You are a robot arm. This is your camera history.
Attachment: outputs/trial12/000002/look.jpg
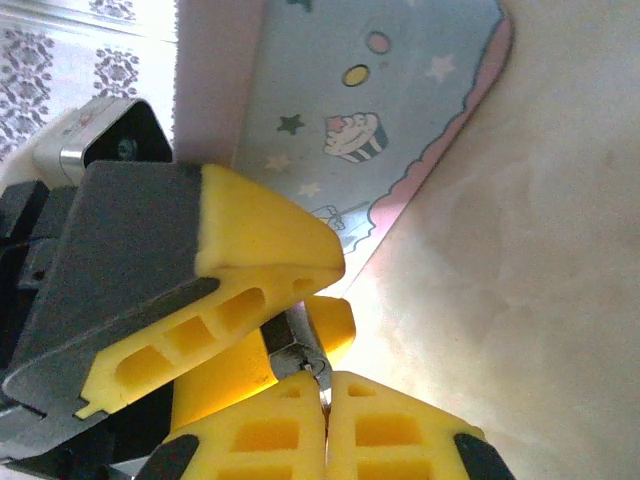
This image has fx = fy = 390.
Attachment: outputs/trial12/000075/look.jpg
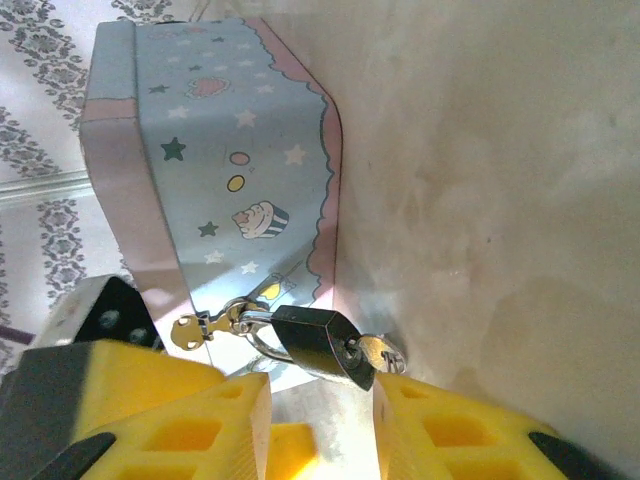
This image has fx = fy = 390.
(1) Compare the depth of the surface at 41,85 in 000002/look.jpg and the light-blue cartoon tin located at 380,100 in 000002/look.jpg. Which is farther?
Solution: surface at 41,85 in 000002/look.jpg
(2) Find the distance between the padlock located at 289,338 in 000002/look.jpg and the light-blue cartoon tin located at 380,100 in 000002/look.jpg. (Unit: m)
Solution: 0.061
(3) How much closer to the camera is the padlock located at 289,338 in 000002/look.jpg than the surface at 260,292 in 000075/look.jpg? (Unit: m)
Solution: 0.067
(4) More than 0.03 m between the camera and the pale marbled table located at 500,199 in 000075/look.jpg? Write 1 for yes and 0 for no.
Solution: 1
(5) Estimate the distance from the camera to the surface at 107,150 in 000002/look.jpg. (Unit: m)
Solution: 0.139
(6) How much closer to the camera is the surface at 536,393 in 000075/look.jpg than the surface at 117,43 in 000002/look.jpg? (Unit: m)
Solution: 0.635
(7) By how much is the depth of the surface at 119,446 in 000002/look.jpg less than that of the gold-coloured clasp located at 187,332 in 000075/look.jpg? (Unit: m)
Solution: 0.053
